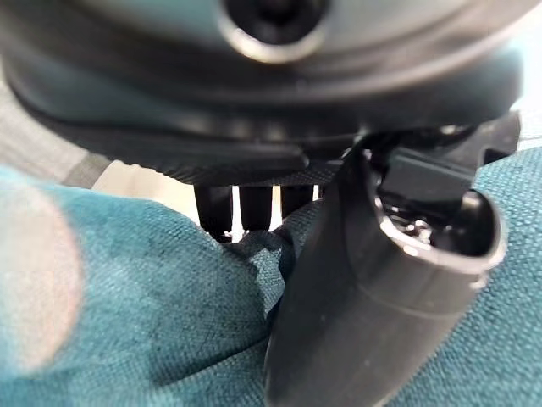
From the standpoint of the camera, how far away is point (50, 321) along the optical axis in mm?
84

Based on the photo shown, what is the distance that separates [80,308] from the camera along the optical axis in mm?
90

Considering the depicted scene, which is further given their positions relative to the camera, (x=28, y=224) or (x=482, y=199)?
(x=28, y=224)

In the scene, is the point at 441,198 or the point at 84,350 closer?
the point at 441,198

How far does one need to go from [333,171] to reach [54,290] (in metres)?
0.101

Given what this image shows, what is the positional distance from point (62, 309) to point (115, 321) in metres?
0.017

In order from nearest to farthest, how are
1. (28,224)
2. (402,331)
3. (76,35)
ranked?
(76,35) < (402,331) < (28,224)

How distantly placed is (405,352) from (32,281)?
4.72 inches

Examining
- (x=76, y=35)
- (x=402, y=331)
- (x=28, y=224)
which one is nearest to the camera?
(x=76, y=35)

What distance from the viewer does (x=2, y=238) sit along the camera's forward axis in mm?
87

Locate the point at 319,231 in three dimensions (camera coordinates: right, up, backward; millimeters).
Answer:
(11, -5, -78)

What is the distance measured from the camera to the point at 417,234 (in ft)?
0.203

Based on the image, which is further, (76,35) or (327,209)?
(327,209)

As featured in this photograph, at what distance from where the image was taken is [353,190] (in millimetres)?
64

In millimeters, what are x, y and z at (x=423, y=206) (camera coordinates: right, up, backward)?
(36, 2, -66)

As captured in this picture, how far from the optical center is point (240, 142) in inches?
2.46

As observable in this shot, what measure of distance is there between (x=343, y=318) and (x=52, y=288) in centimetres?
9.7

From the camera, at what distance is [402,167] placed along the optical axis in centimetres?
6.2

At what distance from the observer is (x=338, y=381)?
0.080 metres

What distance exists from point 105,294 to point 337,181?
9.3 centimetres

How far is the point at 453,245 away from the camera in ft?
0.207

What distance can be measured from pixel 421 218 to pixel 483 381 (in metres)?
0.054

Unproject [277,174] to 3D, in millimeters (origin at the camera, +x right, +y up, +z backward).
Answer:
(-2, 13, -85)
